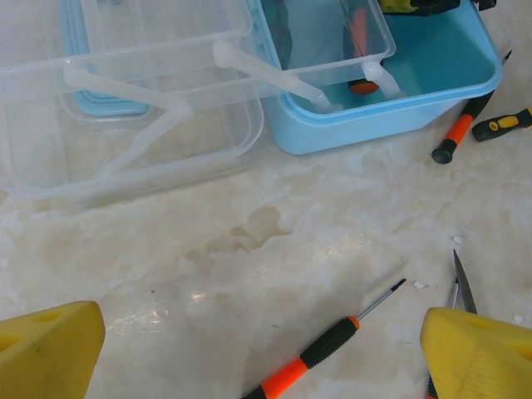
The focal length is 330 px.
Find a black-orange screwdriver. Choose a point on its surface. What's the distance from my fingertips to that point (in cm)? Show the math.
Where the fingertips would meet: pixel (263, 321), depth ≈ 9.4 cm
Black-orange screwdriver: pixel (321, 357), depth ≈ 21.6 cm
Forward = object depth - fingertip depth = 21.6 - 9.4 = 12.2 cm
Right of the fingertips ≈ 4.0 cm
Down from the fingertips ≈ 6.9 cm
Distance = √(forward² + right² + down²) = √(12.2² + 4.0² + 6.9²) = 14.6 cm
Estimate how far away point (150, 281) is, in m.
0.225
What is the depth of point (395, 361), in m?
0.230
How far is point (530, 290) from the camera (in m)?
0.254
